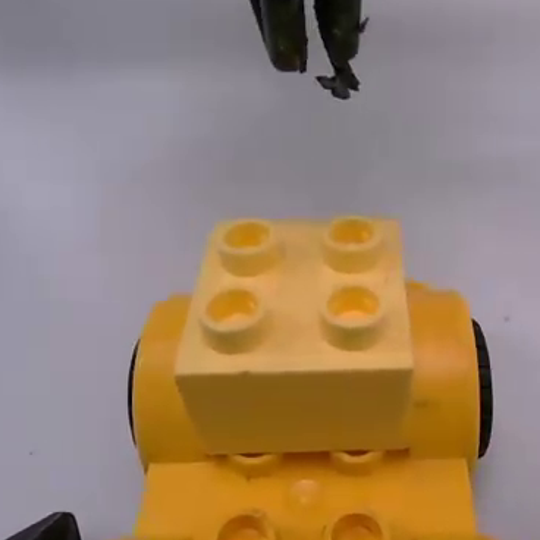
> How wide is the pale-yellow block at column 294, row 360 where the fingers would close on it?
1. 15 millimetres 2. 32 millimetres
2
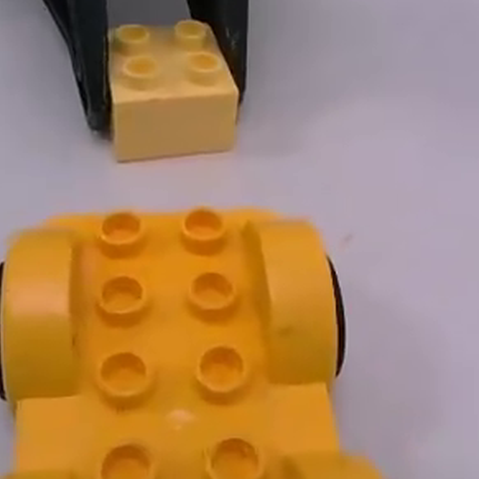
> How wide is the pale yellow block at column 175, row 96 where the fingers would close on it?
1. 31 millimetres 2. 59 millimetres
1
